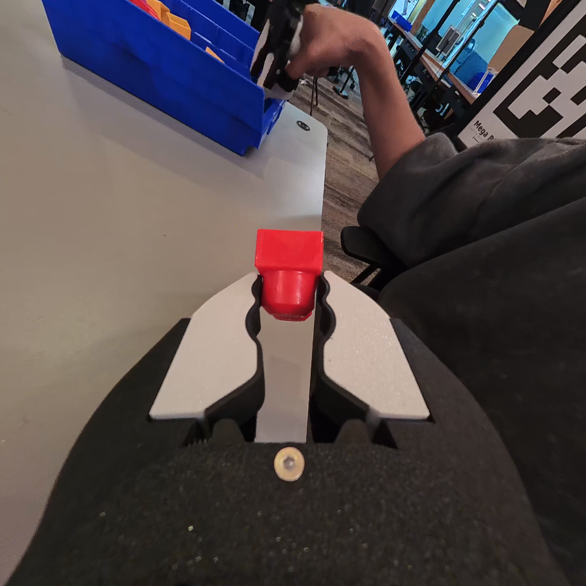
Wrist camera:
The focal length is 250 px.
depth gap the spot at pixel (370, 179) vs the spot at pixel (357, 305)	225.3cm.
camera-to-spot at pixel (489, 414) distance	24.7cm.
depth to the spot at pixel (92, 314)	19.8cm.
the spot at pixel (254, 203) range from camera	35.2cm.
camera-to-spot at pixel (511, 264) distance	26.8cm.
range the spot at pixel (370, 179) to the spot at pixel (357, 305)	260.3cm.
